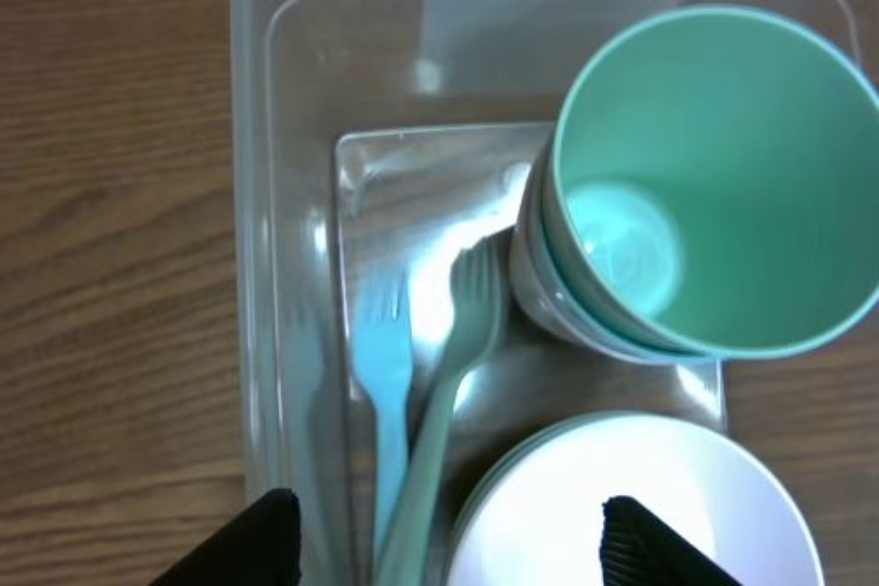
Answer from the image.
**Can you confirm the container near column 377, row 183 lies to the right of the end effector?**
No.

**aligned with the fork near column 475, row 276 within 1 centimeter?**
No.

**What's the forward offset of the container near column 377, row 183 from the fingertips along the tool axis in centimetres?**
Roughly 17.0 centimeters.

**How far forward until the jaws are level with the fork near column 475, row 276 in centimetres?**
Roughly 15.2 centimeters.

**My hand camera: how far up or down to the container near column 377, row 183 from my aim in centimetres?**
Up: 1.7 centimeters.

